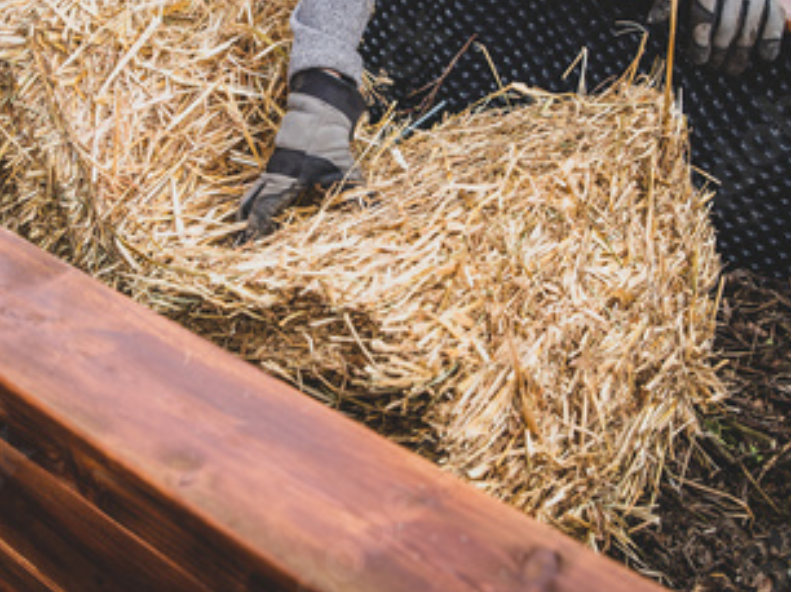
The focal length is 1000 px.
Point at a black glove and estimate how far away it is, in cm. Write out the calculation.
Pixel: (306, 148)
Opposite edges: (244, 241), (345, 81)
Apparent size = sqrt((345 - 244)^2 + (241 - 81)^2) = 189 px
Real size: about 19.8 cm
Distance from the camera = focal length * real size / apparent size = 1000 * 19.8 / 189 = 104.8 cm
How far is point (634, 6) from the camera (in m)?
1.257
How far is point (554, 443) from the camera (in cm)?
96.1
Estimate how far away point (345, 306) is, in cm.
89.7
